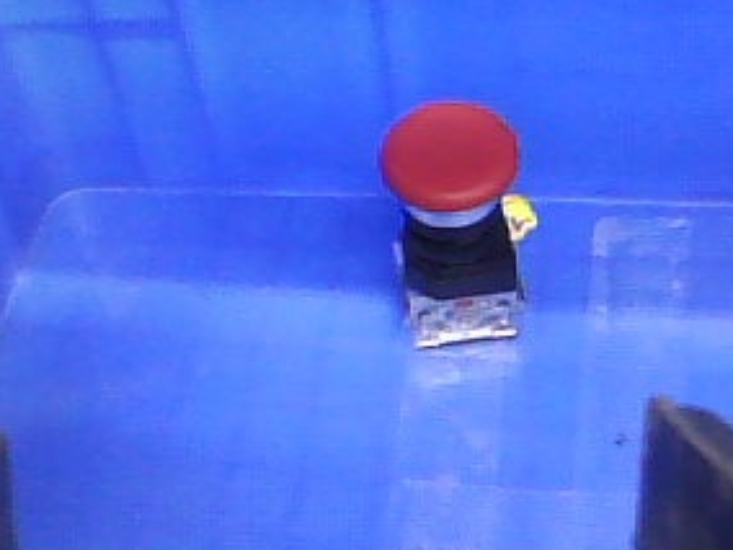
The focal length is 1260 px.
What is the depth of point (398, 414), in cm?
37.3
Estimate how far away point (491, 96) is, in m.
0.389
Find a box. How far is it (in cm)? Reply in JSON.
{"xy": [1, 138], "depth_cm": 41.4}
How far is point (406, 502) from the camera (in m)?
0.353
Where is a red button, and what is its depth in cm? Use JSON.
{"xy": [452, 151], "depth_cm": 34.0}
